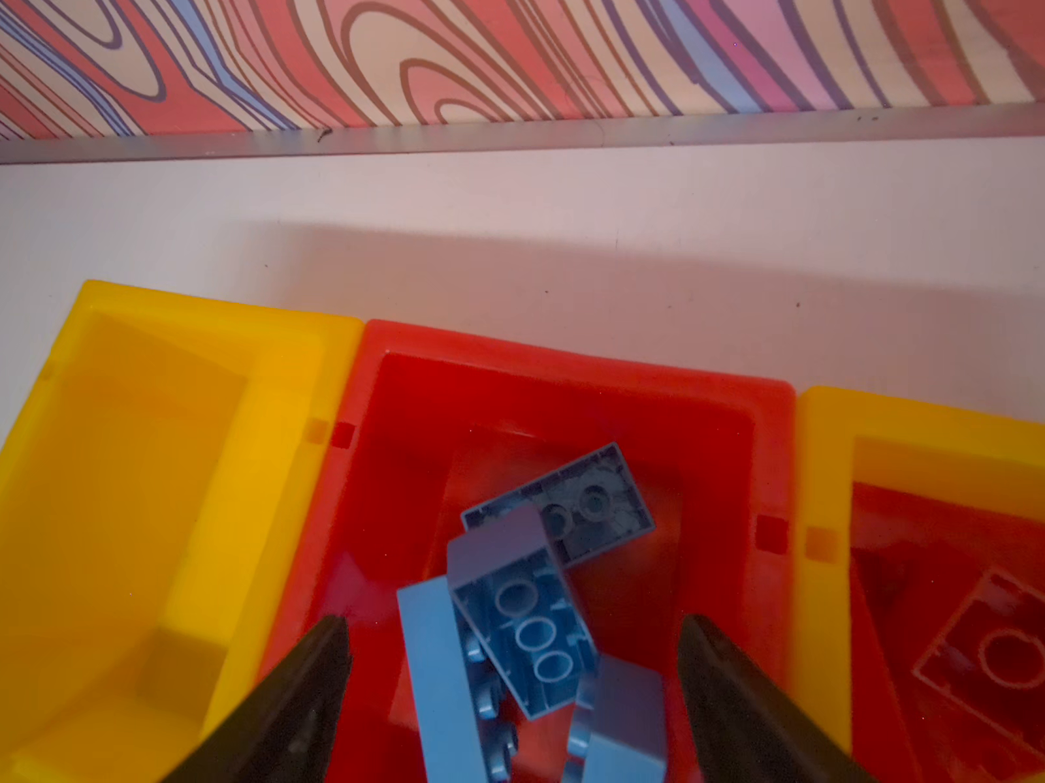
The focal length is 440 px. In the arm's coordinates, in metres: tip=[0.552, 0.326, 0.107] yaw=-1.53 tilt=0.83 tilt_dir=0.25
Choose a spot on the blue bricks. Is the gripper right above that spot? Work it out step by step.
Blue bricks: at (434, 677)
Going straight down, the gripper lands at: (531, 616)
Error right in the image ~ -0.034 m
Error up in the image ~ -0.020 m
Image right, in the arm's axes = (cos(yaw), sin(yaw)) = (cos(-1.53), sin(-1.53)) = (0.041, -0.999)
Image up, in the arm's axes = (-sin(yaw), cos(yaw)) = (0.999, 0.041)
Move = error right * image right + error up * image up = -0.034 * (0.041, -0.999) + (-0.020) * (0.999, 0.041) = (-0.021, 0.033) m
New position = tip + move = (0.552, 0.326) + (-0.021, 0.033) = (0.531, 0.359) m
Length of the move = sqrt((-0.021)**2 + 0.033**2) = 0.039 m
Lined up (within 0.02 m)? 0.039 >= 0.02, so no
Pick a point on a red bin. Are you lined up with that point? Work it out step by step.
Red bin: at (569, 379)
Going straight down, the gripper lands at: (531, 616)
Error right in the image ~ 0.016 m
Error up in the image ~ 0.057 m
Image right, in the arm's axes = (cos(yaw), sin(yaw)) = (cos(-1.53), sin(-1.53)) = (0.041, -0.999)
Image up, in the arm's axes = (-sin(yaw), cos(yaw)) = (0.999, 0.041)
Move = error right * image right + error up * image up = 0.016 * (0.041, -0.999) + 0.057 * (0.999, 0.041) = (0.058, -0.014) m
New position = tip + move = (0.552, 0.326) + (0.058, -0.014) = (0.610, 0.312) m
Length of the move = sqrt(0.058**2 + (-0.014)**2) = 0.060 m
Lined up (within 0.02 m)? 0.060 >= 0.02, so no
